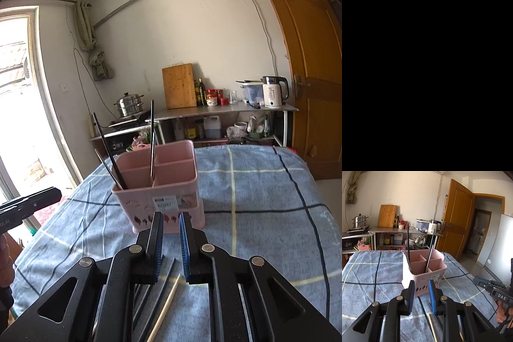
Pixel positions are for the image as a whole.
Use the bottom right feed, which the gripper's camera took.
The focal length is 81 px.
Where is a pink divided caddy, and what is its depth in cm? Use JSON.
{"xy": [422, 276], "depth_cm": 23.6}
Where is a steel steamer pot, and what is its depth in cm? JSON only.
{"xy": [359, 220], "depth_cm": 83.3}
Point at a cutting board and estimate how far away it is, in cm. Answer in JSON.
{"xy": [386, 215], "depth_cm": 118.2}
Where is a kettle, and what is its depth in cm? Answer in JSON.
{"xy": [434, 226], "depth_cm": 119.3}
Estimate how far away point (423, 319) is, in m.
0.203
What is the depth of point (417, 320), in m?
0.198
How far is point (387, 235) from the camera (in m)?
1.323
